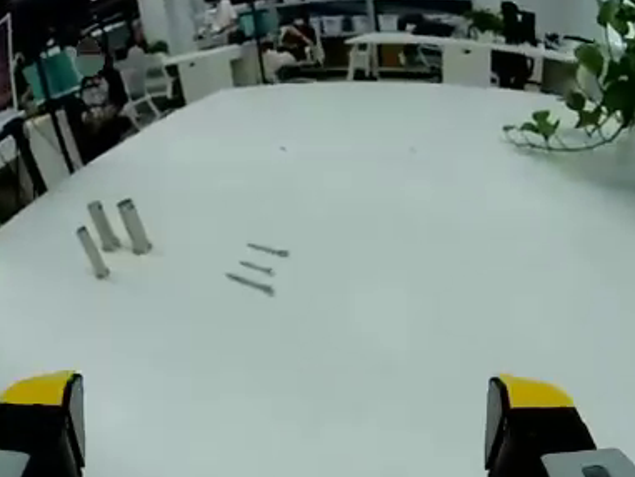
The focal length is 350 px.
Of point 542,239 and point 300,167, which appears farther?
point 300,167

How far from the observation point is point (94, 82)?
1.73 meters

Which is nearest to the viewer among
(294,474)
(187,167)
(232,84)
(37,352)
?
(294,474)

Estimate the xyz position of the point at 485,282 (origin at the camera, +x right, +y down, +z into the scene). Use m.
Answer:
(0.155, 0.041, 0.302)

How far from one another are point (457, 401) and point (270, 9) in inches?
215.31

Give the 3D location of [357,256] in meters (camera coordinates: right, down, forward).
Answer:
(0.040, 0.017, 0.350)

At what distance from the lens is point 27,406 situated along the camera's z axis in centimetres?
6.4

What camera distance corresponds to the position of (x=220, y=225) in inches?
16.38

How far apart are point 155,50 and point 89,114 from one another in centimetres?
224.8

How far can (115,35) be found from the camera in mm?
4698

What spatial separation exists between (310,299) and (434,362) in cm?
11.9

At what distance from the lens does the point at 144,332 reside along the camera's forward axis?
0.28 meters

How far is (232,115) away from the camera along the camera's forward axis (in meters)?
0.84

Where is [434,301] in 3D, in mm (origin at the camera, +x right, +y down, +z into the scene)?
(100, 53, 291)

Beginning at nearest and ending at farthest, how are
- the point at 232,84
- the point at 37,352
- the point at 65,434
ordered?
the point at 65,434 < the point at 37,352 < the point at 232,84

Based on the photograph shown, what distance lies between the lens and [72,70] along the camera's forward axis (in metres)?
1.45

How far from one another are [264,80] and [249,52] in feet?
1.31

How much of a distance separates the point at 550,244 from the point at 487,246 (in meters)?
0.08

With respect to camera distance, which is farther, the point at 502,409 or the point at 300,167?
the point at 300,167

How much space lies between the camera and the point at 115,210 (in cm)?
48.0

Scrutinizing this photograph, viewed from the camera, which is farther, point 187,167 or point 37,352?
point 187,167

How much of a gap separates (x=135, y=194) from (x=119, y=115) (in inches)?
81.05

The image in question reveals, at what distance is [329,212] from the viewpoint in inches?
16.58
